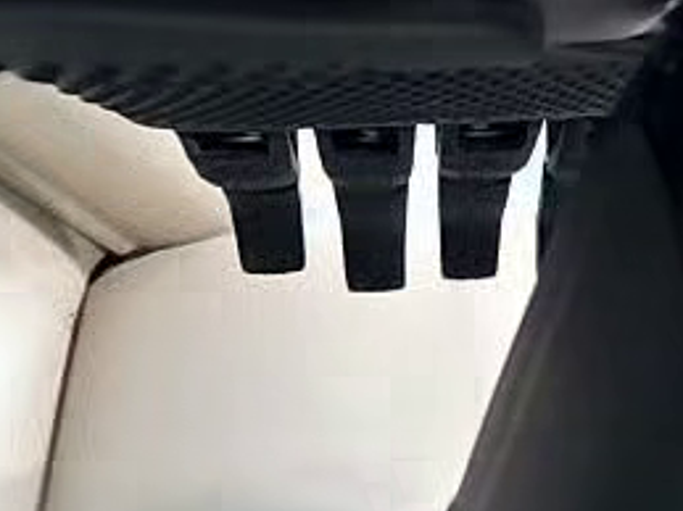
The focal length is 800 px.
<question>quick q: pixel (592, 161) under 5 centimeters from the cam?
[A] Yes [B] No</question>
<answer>[B]</answer>
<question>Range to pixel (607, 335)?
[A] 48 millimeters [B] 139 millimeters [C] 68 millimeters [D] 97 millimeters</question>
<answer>[C]</answer>
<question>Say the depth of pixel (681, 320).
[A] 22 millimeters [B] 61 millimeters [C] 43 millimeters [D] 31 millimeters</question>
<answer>[B]</answer>
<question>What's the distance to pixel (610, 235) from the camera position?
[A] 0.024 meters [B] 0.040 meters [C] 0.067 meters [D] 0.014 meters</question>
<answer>[C]</answer>
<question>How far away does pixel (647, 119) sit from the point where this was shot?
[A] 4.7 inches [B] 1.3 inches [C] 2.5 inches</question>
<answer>[C]</answer>
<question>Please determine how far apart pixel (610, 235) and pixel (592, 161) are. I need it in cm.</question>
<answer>0.9 centimeters</answer>
